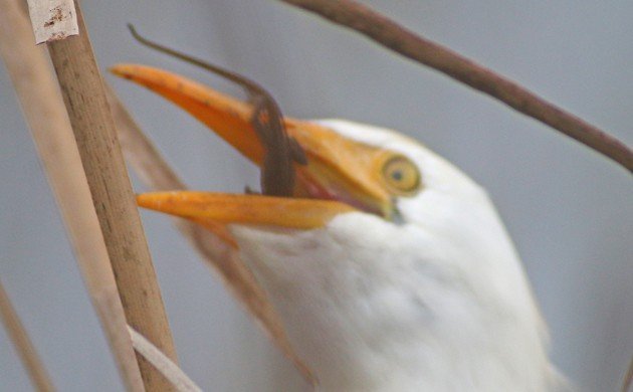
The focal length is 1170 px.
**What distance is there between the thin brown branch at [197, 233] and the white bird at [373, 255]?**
~4.7 cm

